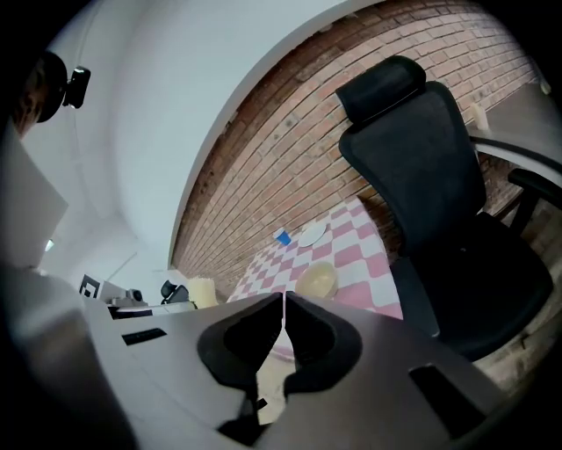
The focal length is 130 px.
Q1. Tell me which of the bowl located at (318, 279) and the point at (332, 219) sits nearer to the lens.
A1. the bowl located at (318, 279)

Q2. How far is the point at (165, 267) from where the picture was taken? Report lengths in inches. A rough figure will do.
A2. around 80 in

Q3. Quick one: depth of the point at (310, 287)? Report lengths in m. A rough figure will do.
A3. around 0.34 m

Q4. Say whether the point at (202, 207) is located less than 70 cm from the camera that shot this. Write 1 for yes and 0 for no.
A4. 0

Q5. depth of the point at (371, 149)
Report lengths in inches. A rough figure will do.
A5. around 15 in

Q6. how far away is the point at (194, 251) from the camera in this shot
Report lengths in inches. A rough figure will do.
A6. around 57 in

